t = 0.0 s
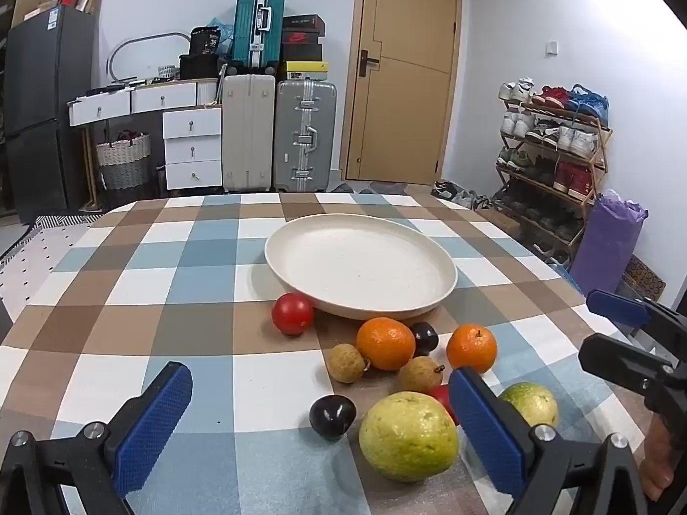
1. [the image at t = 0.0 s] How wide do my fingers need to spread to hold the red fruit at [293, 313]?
3.8 cm.
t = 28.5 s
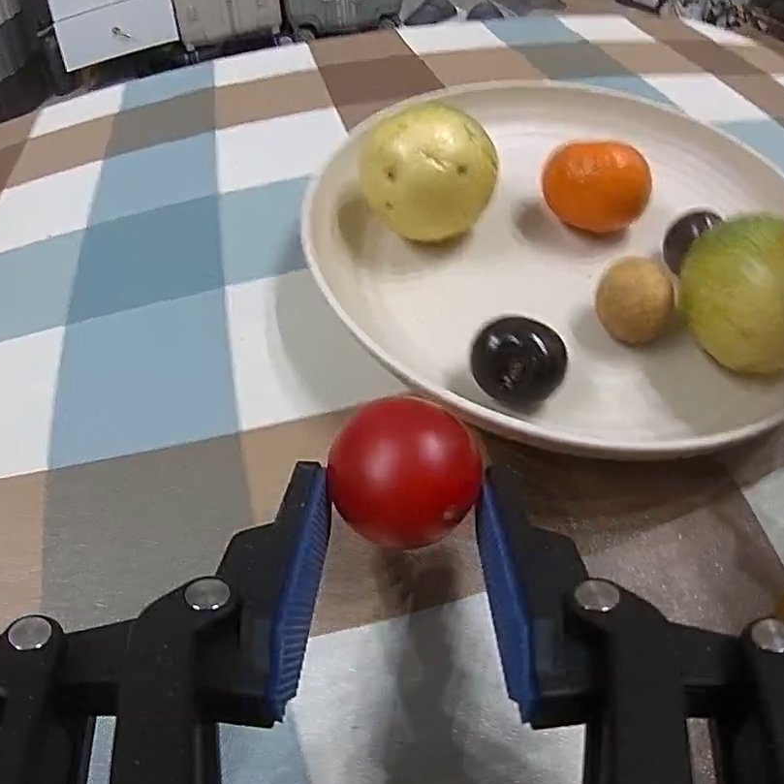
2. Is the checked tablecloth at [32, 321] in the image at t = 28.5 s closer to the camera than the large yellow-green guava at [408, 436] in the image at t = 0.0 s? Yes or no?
No.
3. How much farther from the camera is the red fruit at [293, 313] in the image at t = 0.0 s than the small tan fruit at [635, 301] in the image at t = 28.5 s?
6.0 cm.
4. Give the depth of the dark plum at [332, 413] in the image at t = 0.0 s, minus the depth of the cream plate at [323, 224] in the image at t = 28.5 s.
-5.4 cm.
